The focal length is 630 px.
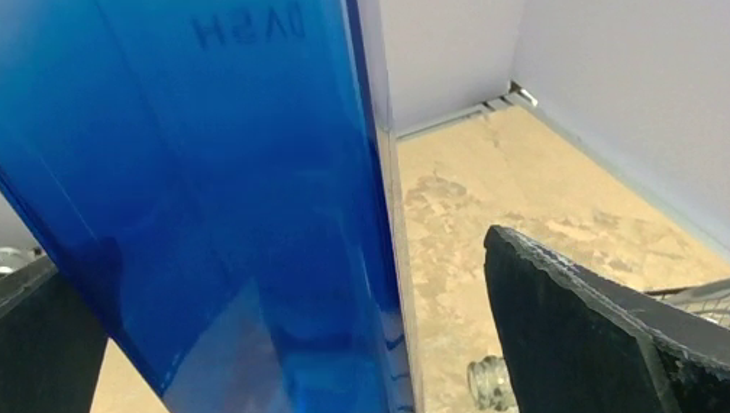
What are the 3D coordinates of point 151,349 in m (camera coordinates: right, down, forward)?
(-0.041, 0.027, 0.118)

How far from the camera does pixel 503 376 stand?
0.392 m

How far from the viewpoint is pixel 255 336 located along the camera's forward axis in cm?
11.5

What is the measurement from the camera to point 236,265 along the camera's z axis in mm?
100

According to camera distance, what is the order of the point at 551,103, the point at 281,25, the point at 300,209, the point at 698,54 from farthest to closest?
the point at 551,103
the point at 698,54
the point at 300,209
the point at 281,25

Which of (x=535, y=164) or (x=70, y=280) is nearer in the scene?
(x=70, y=280)

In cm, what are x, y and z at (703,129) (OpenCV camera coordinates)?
(34.6, -8.0, 67.6)

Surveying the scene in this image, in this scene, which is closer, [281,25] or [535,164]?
[281,25]

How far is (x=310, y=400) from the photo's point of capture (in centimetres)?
13.5

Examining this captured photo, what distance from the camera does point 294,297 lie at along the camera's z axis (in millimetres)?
107

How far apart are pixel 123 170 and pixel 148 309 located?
3.3 cm

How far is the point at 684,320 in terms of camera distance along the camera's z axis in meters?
0.105

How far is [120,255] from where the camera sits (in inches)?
3.86

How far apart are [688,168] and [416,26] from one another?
34.5cm

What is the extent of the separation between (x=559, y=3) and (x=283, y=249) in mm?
785

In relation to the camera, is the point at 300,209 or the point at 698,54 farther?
the point at 698,54

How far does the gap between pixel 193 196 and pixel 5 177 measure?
0.027 meters

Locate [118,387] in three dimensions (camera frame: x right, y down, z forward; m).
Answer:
(-0.218, 0.159, 0.545)

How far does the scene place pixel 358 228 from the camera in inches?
3.83

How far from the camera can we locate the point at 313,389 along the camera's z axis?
0.131 metres

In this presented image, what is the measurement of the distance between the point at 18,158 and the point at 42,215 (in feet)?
0.040

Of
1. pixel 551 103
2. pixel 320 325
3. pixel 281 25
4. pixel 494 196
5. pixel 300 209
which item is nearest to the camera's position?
pixel 281 25
